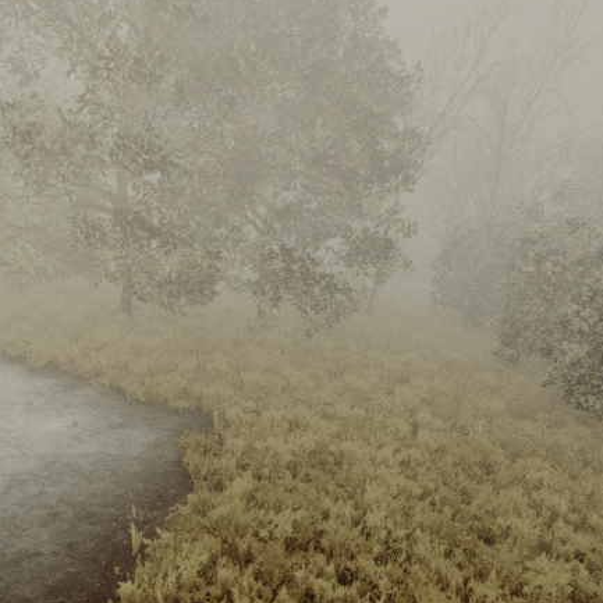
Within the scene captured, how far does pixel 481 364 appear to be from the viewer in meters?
16.0

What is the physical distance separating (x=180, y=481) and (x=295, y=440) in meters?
2.04

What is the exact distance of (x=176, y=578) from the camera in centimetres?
421

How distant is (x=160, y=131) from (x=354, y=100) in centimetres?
624

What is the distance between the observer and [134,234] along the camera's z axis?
12.0m

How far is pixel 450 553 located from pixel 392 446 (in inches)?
78.4

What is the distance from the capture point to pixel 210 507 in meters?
5.79

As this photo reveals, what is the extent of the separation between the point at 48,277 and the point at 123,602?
55.8 feet

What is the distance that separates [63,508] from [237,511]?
244 centimetres

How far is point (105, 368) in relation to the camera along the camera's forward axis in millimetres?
10294

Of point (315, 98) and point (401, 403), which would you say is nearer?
point (401, 403)

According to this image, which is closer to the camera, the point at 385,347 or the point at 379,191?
the point at 379,191

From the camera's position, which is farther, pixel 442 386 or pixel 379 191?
pixel 379 191

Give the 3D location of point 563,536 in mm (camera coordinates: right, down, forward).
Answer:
(3580, 3265, 6287)

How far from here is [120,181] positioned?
1482 centimetres

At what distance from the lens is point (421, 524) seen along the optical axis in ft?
19.7

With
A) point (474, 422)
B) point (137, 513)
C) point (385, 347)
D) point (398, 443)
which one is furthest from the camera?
point (385, 347)

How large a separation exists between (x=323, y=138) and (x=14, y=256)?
1008 centimetres

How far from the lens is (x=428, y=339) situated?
717 inches

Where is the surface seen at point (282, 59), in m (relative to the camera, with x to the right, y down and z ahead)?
(-0.60, -6.53, 12.73)

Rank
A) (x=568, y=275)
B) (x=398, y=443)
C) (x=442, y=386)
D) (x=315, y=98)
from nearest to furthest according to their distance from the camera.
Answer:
(x=398, y=443), (x=442, y=386), (x=568, y=275), (x=315, y=98)

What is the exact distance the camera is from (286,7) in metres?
13.8

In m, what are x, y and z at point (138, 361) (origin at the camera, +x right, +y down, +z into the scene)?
(-4.07, 1.50, 10.65)
